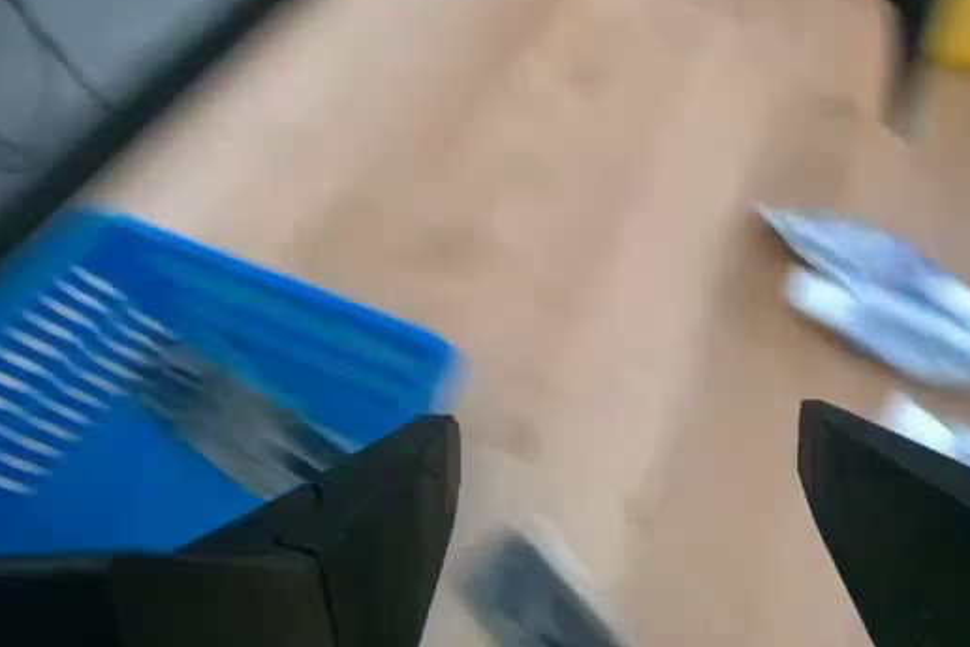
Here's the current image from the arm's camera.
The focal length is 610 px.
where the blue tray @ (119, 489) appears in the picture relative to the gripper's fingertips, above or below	below
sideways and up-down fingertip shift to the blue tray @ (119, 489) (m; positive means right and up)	[-0.177, -0.080]
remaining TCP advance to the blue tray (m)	0.090
